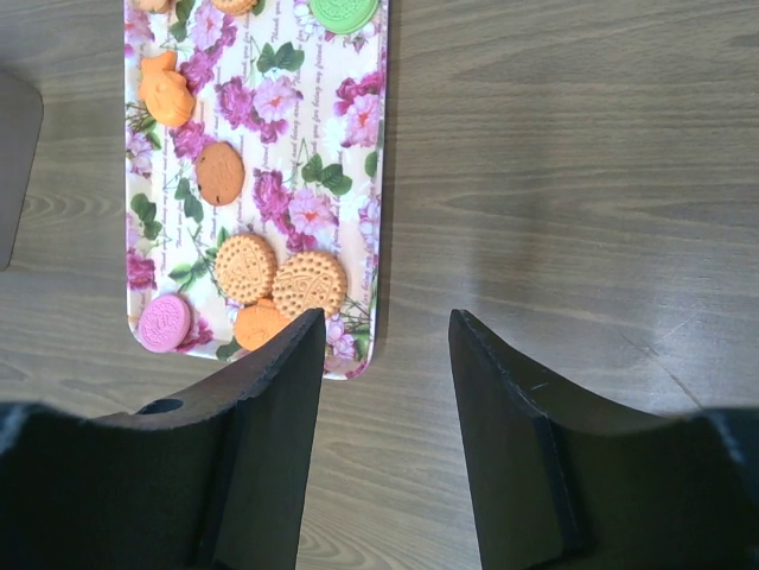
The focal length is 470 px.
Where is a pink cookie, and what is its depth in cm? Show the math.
Pixel: (167, 317)
Edges: (150, 349), (179, 297)
Span in pixels = √((179 - 150)² + (349 - 297)²) = 60 px
Physical span ≈ 4.4 cm
Depth = focal length · physical span / span in pixels = 470 · 4.4 / 60 = 34.5 cm
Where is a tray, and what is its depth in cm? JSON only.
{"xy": [286, 89], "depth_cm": 30.4}
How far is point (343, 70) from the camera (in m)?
0.288
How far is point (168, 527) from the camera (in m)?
0.054
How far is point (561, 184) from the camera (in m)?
0.248
